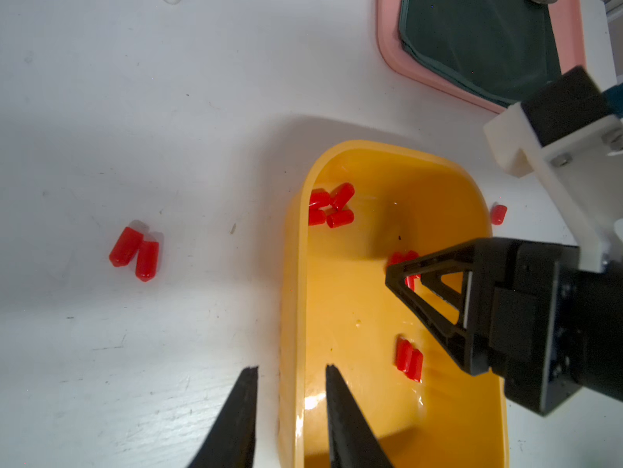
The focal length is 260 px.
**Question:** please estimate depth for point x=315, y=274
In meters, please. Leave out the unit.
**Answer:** 0.215

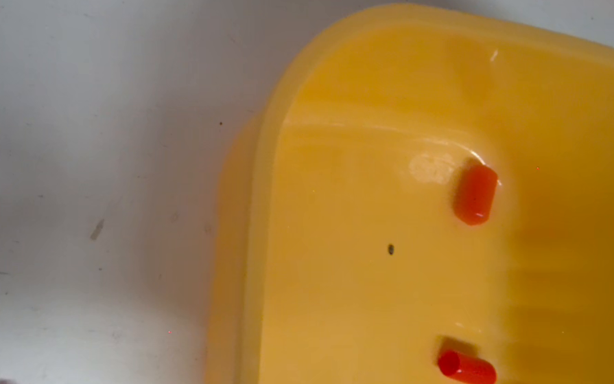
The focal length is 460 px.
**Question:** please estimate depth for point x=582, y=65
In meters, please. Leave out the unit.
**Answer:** 0.185

